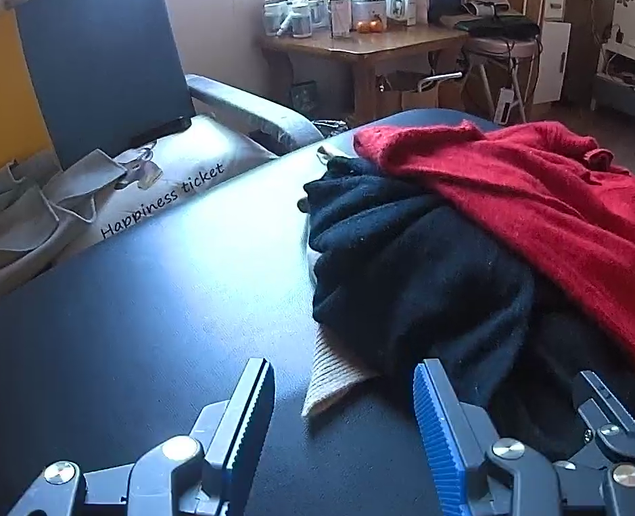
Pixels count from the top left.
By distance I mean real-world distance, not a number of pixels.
- What is the Euclidean distance between point [542, 166] and point [579, 145]? A rough figure will do.
- 176 mm
- What's the range from the camera to point [579, 145]? A rough figure will do.
- 453 mm
- Estimate depth: point [618, 205]. A rough figure will do.
- 342 mm
- Guess how far point [506, 251] is from the lens. A rough figure will do.
- 286 mm
- Please estimate how far point [227, 194] lies from point [521, 375]. A rough figure will do.
- 435 mm
- Measure the straight-line distance from point [506, 251] to point [368, 322]. A rough figure will do.
- 116 mm
- In this picture, how far from the camera is point [227, 194]? A rough figure will do.
- 557 mm
